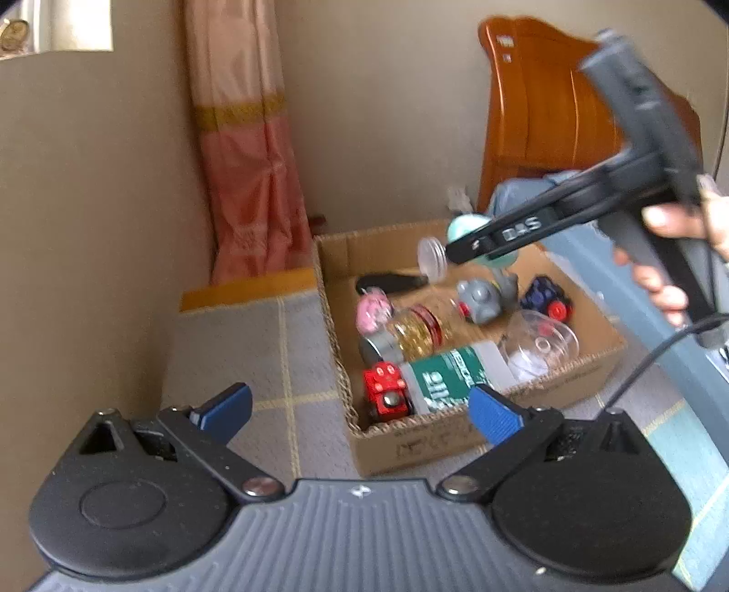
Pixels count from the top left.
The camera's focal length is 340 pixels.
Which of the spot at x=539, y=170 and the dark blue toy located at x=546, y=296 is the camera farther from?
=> The spot at x=539, y=170.
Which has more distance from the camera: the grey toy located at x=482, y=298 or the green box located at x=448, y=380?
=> The grey toy.
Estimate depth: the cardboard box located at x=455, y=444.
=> 23.8 centimetres.
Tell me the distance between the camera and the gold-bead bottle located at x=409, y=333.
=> 27.9 centimetres.
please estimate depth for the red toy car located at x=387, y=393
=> 23.0 centimetres.
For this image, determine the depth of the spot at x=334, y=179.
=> 112.4 centimetres.
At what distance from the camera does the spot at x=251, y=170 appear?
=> 74.2 centimetres.
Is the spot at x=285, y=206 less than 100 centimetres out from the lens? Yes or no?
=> Yes.
